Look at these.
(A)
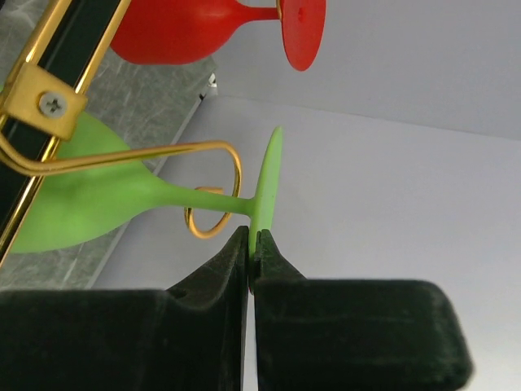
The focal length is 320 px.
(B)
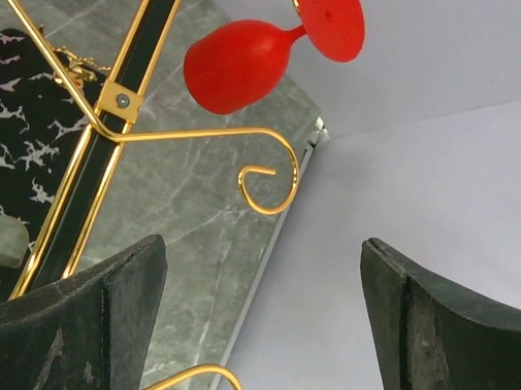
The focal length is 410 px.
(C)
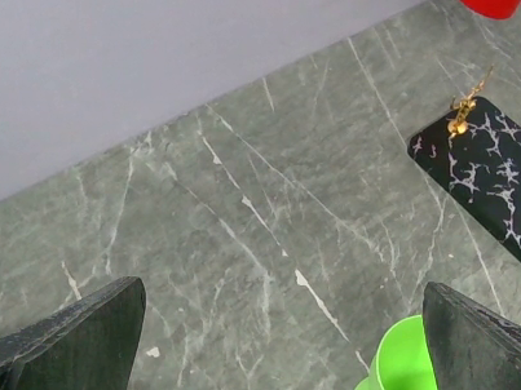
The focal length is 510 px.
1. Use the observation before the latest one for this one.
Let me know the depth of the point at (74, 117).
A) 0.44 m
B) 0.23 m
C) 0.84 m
A
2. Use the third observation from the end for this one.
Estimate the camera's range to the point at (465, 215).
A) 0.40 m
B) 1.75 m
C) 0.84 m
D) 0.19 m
A
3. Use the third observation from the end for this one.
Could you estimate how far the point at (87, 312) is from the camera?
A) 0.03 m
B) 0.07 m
A
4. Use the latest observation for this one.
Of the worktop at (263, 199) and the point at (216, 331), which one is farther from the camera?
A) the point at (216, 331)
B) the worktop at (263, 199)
B
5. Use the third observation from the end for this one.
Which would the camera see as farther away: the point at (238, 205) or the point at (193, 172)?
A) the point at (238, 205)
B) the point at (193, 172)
B
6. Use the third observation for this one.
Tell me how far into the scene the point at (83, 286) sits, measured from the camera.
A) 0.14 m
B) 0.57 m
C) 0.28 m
B
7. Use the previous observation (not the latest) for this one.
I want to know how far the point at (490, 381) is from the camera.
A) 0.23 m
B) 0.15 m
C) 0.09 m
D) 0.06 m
D
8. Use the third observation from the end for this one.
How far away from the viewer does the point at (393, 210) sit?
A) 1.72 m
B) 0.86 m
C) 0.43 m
C
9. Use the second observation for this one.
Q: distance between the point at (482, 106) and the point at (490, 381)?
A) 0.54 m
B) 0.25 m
A
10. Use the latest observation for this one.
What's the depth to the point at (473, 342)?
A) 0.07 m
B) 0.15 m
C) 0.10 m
C
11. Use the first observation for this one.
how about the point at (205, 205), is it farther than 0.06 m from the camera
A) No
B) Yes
B
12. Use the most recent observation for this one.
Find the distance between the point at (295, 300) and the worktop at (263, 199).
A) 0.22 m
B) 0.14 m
B
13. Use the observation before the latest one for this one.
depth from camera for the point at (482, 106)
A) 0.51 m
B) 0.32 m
A
